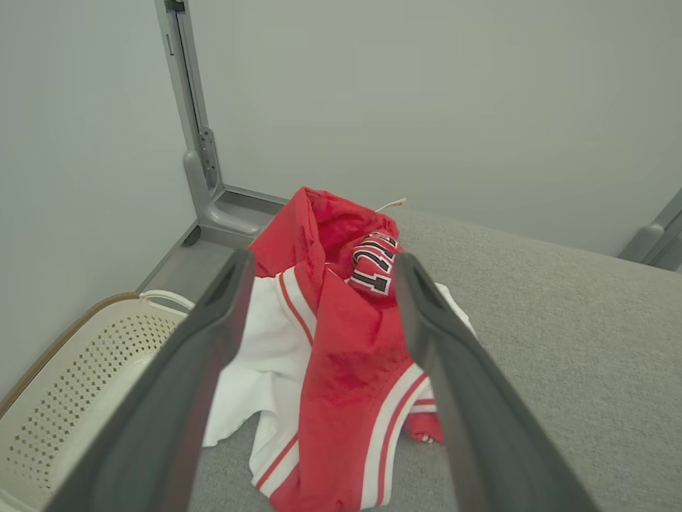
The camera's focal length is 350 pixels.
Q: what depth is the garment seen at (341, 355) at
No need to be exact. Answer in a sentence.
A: It's roughly 219 mm from the lens.
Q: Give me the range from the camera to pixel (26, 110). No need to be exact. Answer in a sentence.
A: The camera is 359 mm from pixel (26, 110).
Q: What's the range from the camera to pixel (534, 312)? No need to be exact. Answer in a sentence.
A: It's about 330 mm away.
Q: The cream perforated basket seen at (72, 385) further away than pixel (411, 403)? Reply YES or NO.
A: YES
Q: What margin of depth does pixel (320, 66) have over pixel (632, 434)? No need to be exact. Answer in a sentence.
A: My estimate is 391 mm.
